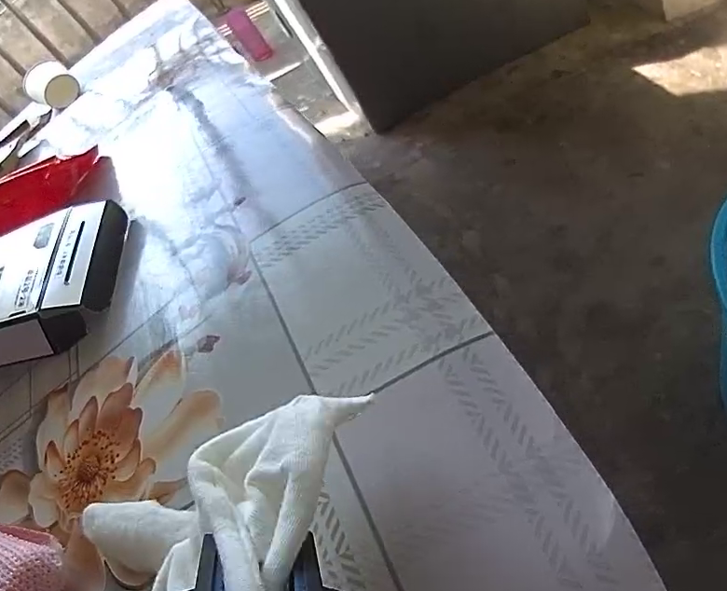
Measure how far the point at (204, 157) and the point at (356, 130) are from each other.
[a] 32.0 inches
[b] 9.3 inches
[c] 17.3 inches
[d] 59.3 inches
a

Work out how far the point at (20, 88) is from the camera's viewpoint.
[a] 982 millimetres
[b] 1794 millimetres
b

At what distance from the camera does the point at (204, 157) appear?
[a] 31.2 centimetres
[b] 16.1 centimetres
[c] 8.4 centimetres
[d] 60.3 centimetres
a

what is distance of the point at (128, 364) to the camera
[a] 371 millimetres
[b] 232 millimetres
b

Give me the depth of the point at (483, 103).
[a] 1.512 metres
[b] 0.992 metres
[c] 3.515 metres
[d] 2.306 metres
b

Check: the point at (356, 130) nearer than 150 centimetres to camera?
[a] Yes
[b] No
a

